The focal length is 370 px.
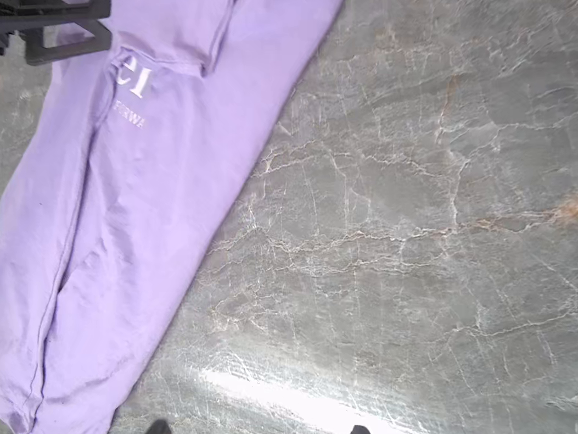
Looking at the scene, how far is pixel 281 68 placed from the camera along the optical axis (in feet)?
0.953

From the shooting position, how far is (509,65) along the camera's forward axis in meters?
0.241

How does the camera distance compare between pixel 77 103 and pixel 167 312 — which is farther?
pixel 77 103

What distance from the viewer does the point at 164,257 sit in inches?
12.90

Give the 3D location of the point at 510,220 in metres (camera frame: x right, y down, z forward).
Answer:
(0.133, 0.003, 0.239)

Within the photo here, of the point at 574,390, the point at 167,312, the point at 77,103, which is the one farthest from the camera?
the point at 77,103

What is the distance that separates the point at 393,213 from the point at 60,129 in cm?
34.9

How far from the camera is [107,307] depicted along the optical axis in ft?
1.161

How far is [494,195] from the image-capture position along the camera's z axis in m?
0.242

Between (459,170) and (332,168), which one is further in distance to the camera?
(332,168)

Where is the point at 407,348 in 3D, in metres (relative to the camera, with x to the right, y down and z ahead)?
(0.079, 0.084, 0.258)

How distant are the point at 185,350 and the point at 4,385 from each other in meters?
0.288

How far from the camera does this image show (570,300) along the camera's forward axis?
0.228 metres

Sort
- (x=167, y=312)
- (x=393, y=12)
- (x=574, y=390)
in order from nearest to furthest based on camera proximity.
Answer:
1. (x=574, y=390)
2. (x=393, y=12)
3. (x=167, y=312)

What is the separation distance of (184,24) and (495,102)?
246mm

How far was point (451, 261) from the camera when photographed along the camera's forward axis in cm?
25.0

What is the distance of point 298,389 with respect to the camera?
284mm

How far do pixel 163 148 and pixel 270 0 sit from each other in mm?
143

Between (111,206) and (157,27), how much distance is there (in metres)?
0.160

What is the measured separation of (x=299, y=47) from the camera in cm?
28.6

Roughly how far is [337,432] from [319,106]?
0.737 ft

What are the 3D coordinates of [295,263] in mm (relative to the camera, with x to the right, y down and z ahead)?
(4, 34, 286)

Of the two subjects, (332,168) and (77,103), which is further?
(77,103)
